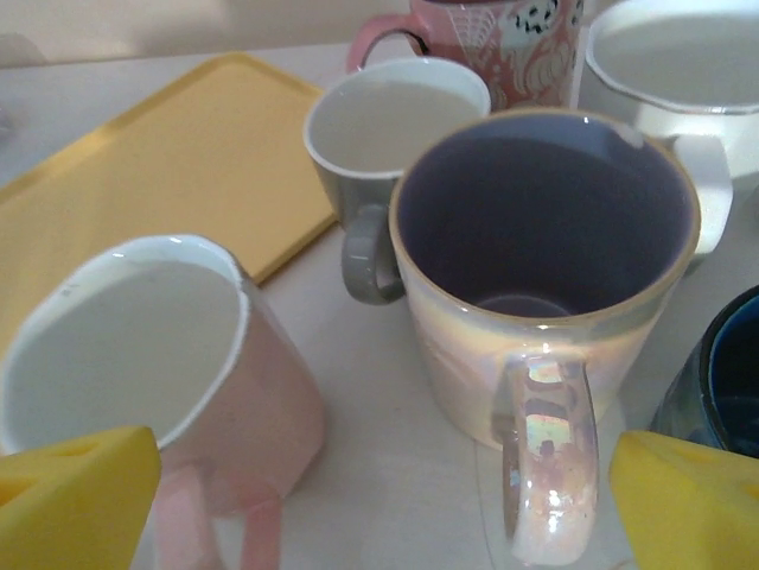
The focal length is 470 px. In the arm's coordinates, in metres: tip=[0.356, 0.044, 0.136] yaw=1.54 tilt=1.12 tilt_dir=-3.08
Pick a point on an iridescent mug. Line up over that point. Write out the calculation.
Iridescent mug: at (547, 263)
Spot straight below the gripper: (437, 543)
Offset right in the picture ≈ 0.062 m
Offset up in the picture ≈ 0.107 m
Picture right, in the arm's axes = (cos(yaw), sin(yaw)) = (cos(1.54), sin(1.54)) = (0.031, 1.000)
Picture up, in the arm's axes = (-sin(yaw), cos(yaw)) = (-1.000, 0.031)
Move = offset right × picture right + offset up × picture up = 0.062 × (0.031, 1.000) + 0.107 × (-1.000, 0.031) = (-0.105, 0.065) m
New position = tip + move = (0.356, 0.044) + (-0.105, 0.065) = (0.251, 0.109) m
Length of the move = √((-0.105)² + 0.065²) = 0.123 m
Already lined up (within 0.02 m)? 0.123 ≥ 0.02, so no
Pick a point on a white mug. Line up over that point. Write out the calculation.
White mug: at (676, 70)
Spot straight below the gripper: (437, 543)
Offset right in the picture ≈ 0.110 m
Offset up in the picture ≈ 0.140 m
Picture right, in the arm's axes = (cos(yaw), sin(yaw)) = (cos(1.54), sin(1.54)) = (0.031, 1.000)
Picture up, in the arm's axes = (-sin(yaw), cos(yaw)) = (-1.000, 0.031)
Move = offset right × picture right + offset up × picture up = 0.110 × (0.031, 1.000) + 0.140 × (-1.000, 0.031) = (-0.137, 0.114) m
New position = tip + move = (0.356, 0.044) + (-0.137, 0.114) = (0.219, 0.158) m
Length of the move = √((-0.137)² + 0.114²) = 0.178 m
Already lined up (within 0.02 m)? 0.178 ≥ 0.02, so no
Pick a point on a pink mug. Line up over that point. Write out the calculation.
Pink mug: at (154, 356)
Spot straight below the gripper: (437, 543)
Offset right in the picture ≈ -0.107 m
Offset up in the picture ≈ 0.062 m
Picture right, in the arm's axes = (cos(yaw), sin(yaw)) = (cos(1.54), sin(1.54)) = (0.031, 1.000)
Picture up, in the arm's axes = (-sin(yaw), cos(yaw)) = (-1.000, 0.031)
Move = offset right × picture right + offset up × picture up = -0.107 × (0.031, 1.000) + 0.062 × (-1.000, 0.031) = (-0.065, -0.105) m
New position = tip + move = (0.356, 0.044) + (-0.065, -0.105) = (0.291, -0.061) m
Length of the move = √((-0.065)² + (-0.105)²) = 0.123 m
Already lined up (within 0.02 m)? 0.123 ≥ 0.02, so no
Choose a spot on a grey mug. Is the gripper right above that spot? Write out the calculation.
Grey mug: at (393, 131)
Spot straight below the gripper: (437, 543)
Offset right in the picture ≈ -0.002 m
Offset up in the picture ≈ 0.158 m
Picture right, in the arm's axes = (cos(yaw), sin(yaw)) = (cos(1.54), sin(1.54)) = (0.031, 1.000)
Picture up, in the arm's axes = (-sin(yaw), cos(yaw)) = (-1.000, 0.031)
Move = offset right × picture right + offset up × picture up = -0.002 × (0.031, 1.000) + 0.158 × (-1.000, 0.031) = (-0.158, 0.003) m
New position = tip + move = (0.356, 0.044) + (-0.158, 0.003) = (0.198, 0.047) m
Length of the move = √((-0.158)² + 0.003²) = 0.158 m
Lined up (within 0.02 m)? 0.158 ≥ 0.02, so no
